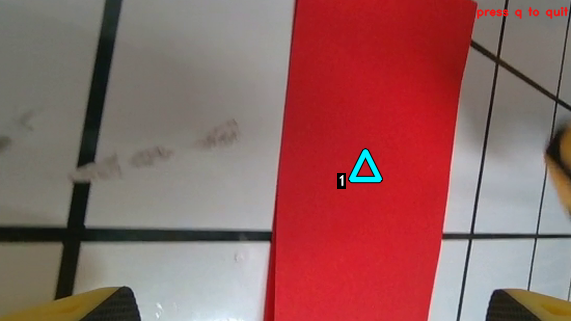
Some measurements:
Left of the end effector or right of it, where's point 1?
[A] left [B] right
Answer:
[B] right
